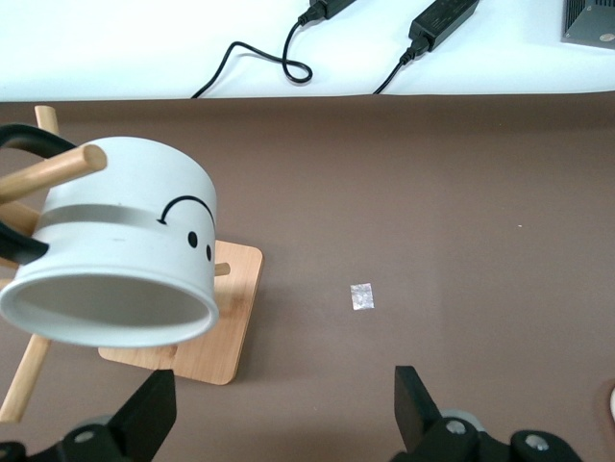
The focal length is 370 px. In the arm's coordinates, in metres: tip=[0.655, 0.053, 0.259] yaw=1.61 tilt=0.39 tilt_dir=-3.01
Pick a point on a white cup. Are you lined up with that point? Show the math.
White cup: pixel (122, 276)
Where the gripper would land: (312, 359)
Gap right in the picture: about -0.065 m
Gap up in the picture: about 0.041 m
Picture right, in the arm's axes = (cos(yaw), sin(yaw)) = (cos(1.61), sin(1.61)) = (-0.039, 0.999)
Picture up, in the arm's axes = (-sin(yaw), cos(yaw)) = (-0.999, -0.039)
Move = gap right * picture right + gap up * picture up = -0.065 * (-0.039, 0.999) + 0.041 * (-0.999, -0.039) = (-0.038, -0.067) m
Target = tip + move = (0.655, 0.053) + (-0.038, -0.067) = (0.617, -0.014) m
Length of the move = sqrt((-0.038)^2 + (-0.067)^2) = 0.077 m
Lined up (within 0.02 m)? 0.077 >= 0.02, so no
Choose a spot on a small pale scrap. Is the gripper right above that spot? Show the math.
Small pale scrap: pixel (361, 294)
Where the gripper would land: (312, 359)
Gap right in the picture: about 0.059 m
Gap up in the picture: about 0.072 m
Picture right, in the arm's axes = (cos(yaw), sin(yaw)) = (cos(1.61), sin(1.61)) = (-0.039, 0.999)
Picture up, in the arm's axes = (-sin(yaw), cos(yaw)) = (-0.999, -0.039)
Move = gap right * picture right + gap up * picture up = 0.059 * (-0.039, 0.999) + 0.072 * (-0.999, -0.039) = (-0.074, 0.056) m
Target = tip + move = (0.655, 0.053) + (-0.074, 0.056) = (0.581, 0.109) m
Length of the move = sqrt((-0.074)^2 + 0.056^2) = 0.093 m
Lined up (within 0.02 m)? 0.093 >= 0.02, so no
